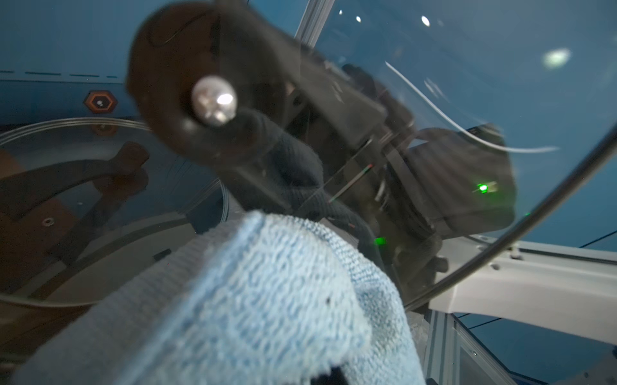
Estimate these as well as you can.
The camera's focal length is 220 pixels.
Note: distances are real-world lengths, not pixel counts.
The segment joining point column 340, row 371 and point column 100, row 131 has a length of 0.510 m.
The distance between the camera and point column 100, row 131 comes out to 0.383 m.
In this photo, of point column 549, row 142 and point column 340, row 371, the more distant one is point column 549, row 142.
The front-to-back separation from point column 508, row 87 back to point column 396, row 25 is 0.075 m.
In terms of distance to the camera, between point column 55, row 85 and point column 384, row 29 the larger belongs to point column 384, row 29.
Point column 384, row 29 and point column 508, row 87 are 0.281 m apart.
